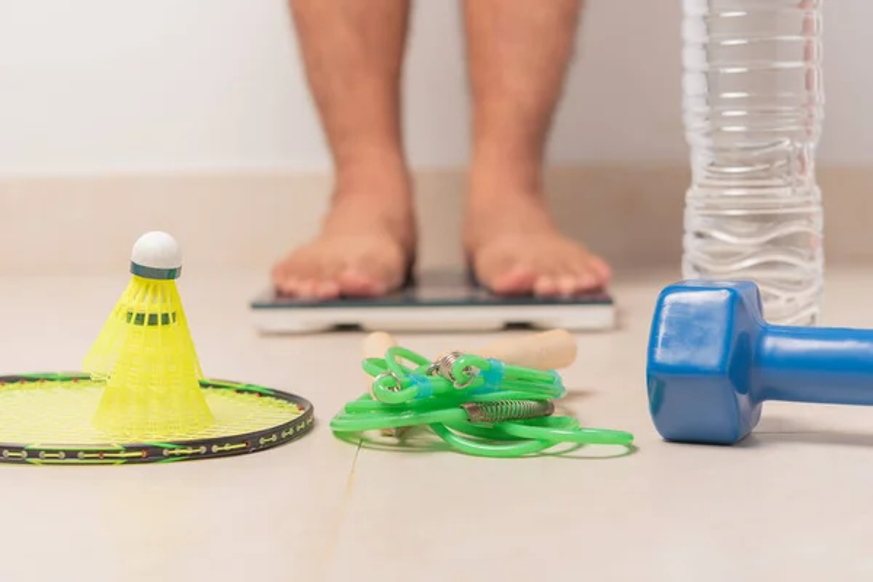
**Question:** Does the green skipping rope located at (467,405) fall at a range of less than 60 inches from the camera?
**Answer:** Yes.

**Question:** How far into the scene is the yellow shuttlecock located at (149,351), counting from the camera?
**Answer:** 34.3 inches.

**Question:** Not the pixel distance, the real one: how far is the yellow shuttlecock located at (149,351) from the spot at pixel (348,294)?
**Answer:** 16.1 inches.

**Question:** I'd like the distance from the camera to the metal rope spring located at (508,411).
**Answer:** 34.8 inches.

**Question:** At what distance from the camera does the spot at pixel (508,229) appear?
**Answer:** 52.2 inches.

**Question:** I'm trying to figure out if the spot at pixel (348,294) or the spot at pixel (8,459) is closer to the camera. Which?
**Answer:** The spot at pixel (8,459).

